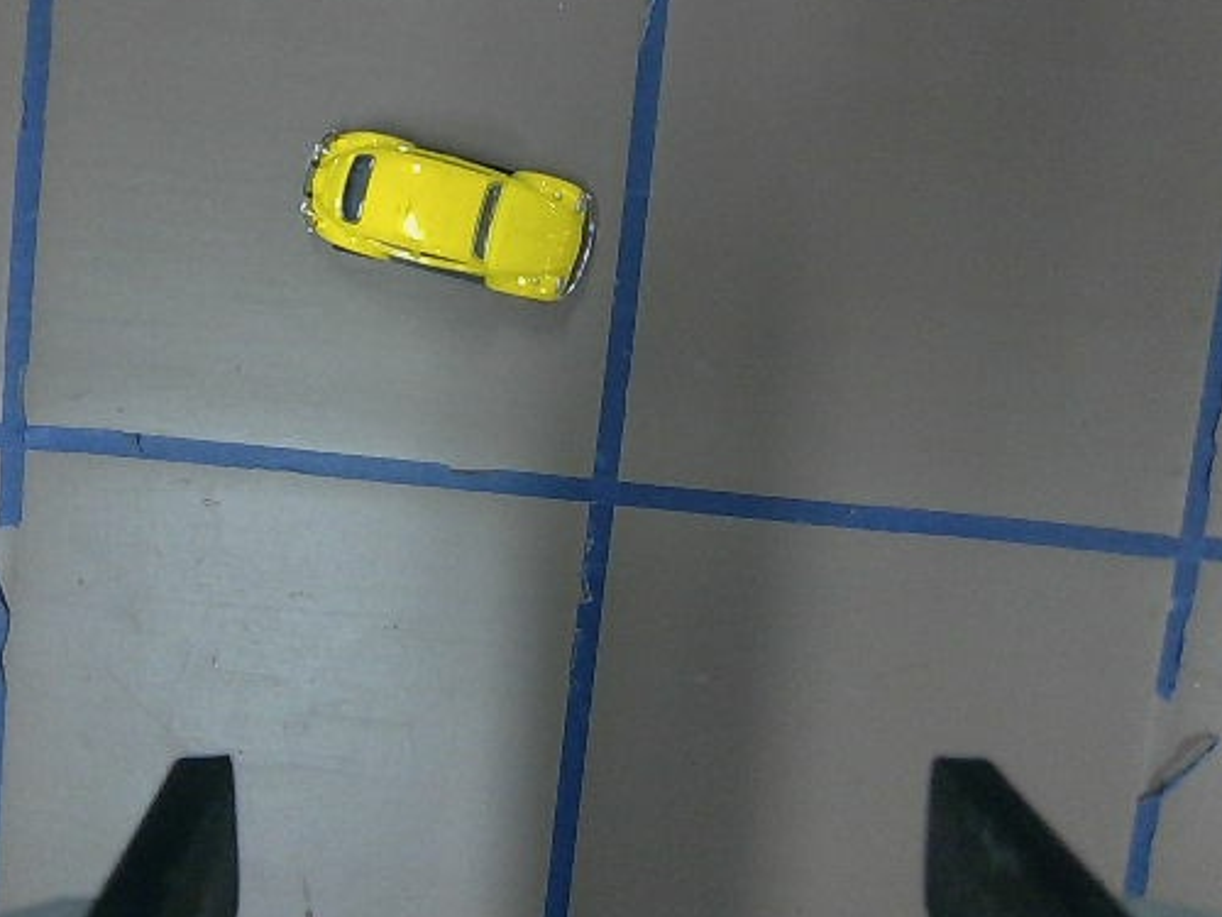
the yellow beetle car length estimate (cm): 11.3
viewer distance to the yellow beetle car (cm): 42.6
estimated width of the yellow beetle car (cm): 4.1
